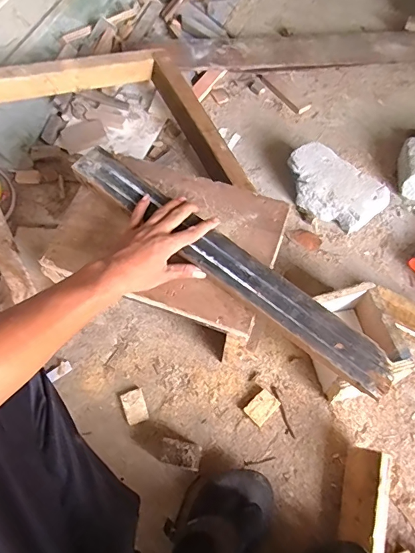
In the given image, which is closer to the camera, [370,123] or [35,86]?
[35,86]

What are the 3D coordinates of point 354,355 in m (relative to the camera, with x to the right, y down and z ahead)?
(0.180, 0.096, 0.501)

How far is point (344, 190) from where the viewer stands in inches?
32.43

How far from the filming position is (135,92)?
102.9cm

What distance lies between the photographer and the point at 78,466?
0.526 meters

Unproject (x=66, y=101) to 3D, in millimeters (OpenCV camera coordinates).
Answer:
(-335, -415, 975)

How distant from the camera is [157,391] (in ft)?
2.376

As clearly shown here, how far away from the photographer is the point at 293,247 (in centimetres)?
84.2

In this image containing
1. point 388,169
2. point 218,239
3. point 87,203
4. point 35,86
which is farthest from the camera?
point 388,169

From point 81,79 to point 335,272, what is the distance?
669 mm

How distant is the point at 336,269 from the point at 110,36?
2.726 ft

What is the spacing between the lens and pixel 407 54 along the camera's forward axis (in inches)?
42.60

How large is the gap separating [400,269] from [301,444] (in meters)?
0.398

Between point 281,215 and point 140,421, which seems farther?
point 140,421

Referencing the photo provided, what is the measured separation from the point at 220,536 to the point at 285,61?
1.037m

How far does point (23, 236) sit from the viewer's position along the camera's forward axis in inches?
33.37

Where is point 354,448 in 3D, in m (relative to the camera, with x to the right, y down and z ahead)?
(0.234, 0.274, 0.648)

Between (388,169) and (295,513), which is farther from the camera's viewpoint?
(388,169)

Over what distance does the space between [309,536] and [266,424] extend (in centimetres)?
17.0

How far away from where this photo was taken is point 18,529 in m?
0.442

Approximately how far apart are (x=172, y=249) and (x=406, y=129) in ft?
2.459

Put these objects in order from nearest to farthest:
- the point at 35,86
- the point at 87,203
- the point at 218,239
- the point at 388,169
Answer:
1. the point at 218,239
2. the point at 87,203
3. the point at 35,86
4. the point at 388,169

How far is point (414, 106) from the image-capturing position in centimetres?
102.1
